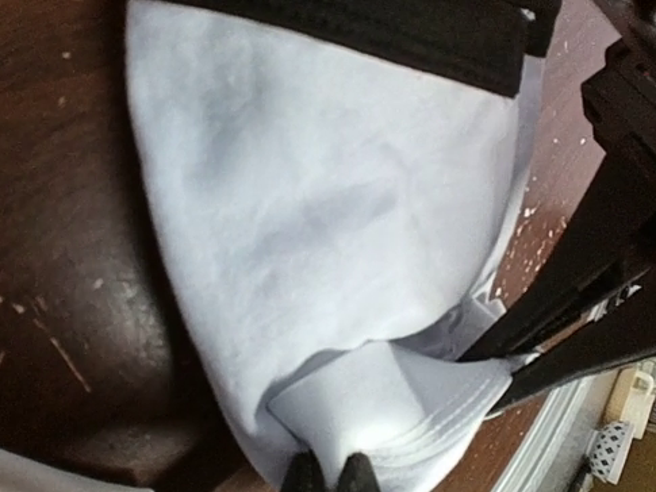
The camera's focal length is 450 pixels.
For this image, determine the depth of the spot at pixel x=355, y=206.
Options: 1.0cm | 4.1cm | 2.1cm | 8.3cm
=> 8.3cm
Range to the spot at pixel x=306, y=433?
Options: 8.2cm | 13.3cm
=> 8.2cm
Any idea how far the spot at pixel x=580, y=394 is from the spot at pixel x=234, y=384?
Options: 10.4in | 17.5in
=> 17.5in
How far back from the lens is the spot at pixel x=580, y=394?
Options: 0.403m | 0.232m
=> 0.403m
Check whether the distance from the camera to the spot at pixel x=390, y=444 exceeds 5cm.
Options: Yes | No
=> Yes
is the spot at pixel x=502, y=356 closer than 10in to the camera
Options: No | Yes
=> Yes
